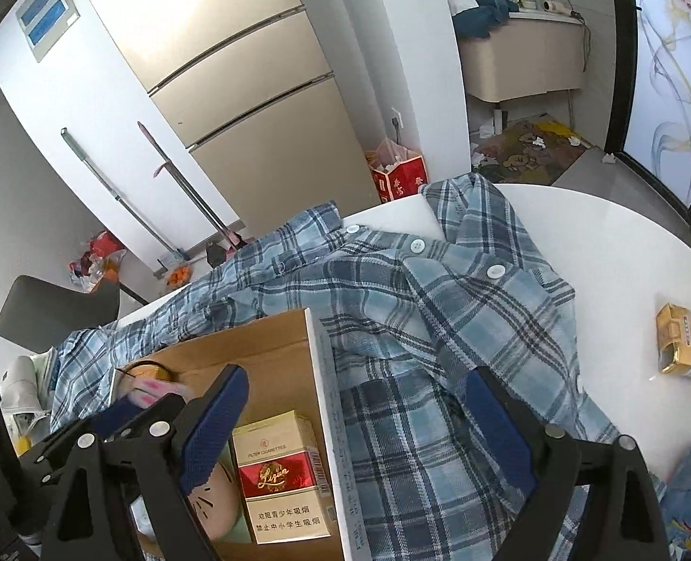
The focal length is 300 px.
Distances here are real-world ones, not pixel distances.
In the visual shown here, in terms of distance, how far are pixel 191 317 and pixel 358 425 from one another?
0.649 feet

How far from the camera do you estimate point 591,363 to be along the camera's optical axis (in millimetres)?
147

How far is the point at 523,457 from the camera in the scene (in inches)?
2.28

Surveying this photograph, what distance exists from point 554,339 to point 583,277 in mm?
93

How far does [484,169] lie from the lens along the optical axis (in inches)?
51.54

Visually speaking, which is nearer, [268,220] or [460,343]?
[460,343]

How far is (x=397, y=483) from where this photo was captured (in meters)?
0.150

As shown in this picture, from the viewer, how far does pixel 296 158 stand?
934mm

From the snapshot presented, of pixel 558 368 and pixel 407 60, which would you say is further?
pixel 407 60

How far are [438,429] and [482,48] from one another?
4.070ft

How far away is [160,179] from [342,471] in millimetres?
1616

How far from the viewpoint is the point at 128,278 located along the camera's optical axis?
189.0 cm

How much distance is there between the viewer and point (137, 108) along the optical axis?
0.941m

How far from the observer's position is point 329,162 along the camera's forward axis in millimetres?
974

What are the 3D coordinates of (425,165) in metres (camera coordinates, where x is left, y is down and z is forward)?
(-0.343, -0.499, 1.171)

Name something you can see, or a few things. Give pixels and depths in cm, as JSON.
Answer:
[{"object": "blue plaid shirt", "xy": [428, 303], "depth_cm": 17.2}]

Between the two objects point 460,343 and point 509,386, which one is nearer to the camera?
point 509,386

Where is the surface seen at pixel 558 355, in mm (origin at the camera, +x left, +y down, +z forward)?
(-119, 41, 130)
